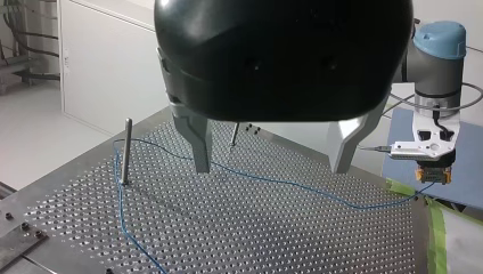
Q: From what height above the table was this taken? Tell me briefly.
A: The lens's height over the table is 506 mm.
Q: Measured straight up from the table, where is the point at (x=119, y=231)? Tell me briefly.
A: The point at (x=119, y=231) is 0 mm above the table.
